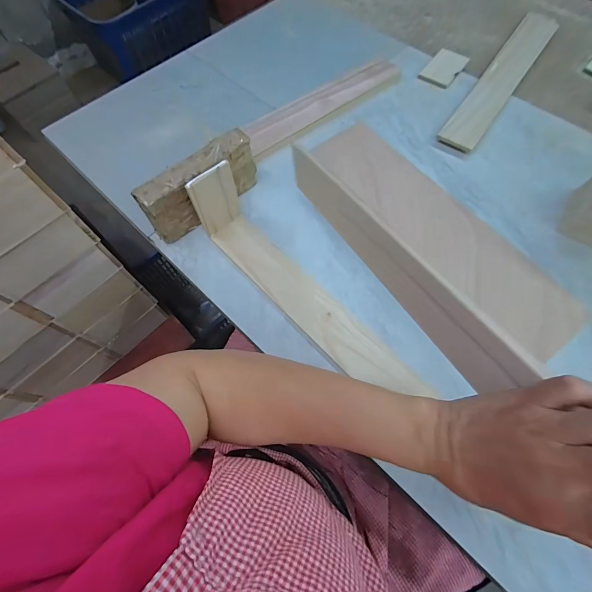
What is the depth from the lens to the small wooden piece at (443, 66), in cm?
76.2
